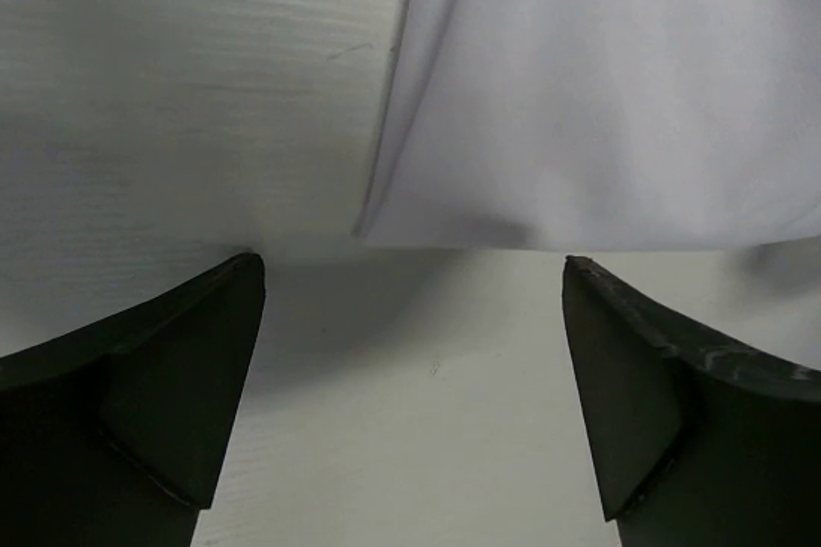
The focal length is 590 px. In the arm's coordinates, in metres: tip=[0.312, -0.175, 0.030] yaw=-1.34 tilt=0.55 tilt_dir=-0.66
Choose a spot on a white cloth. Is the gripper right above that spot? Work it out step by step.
White cloth: pixel (662, 38)
Spot straight below the gripper: (382, 231)
Offset right in the picture ~ 0.086 m
Offset up in the picture ~ 0.043 m
Picture right, in the arm's axes = (cos(yaw), sin(yaw)) = (cos(-1.34), sin(-1.34)) = (0.229, -0.973)
Picture up, in the arm's axes = (-sin(yaw), cos(yaw)) = (0.973, 0.229)
Move = offset right * picture right + offset up * picture up = 0.086 * (0.229, -0.973) + 0.043 * (0.973, 0.229) = (0.062, -0.074) m
Goal = tip + move = (0.312, -0.175) + (0.062, -0.074) = (0.374, -0.249) m
Length of the move = sqrt(0.062**2 + (-0.074)**2) = 0.097 m
Lined up (within 0.02 m)? 0.097 >= 0.02, so no
